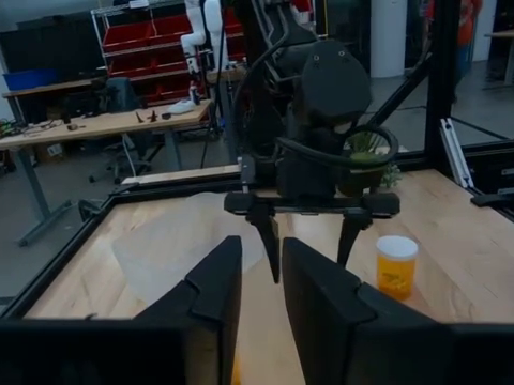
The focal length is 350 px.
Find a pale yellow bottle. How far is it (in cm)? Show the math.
Position in the image: (396, 247)
Endpoints: (377, 267), (414, 267)
Apparent span = 414 − 377 = 37 px
Actual span ≈ 4.0 cm
Distance = focal length × actual span / apparent span = 350 × 4.0 / 37 = 37.8 cm
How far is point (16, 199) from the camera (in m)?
3.460
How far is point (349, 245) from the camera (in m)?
0.362
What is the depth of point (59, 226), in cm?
272.1
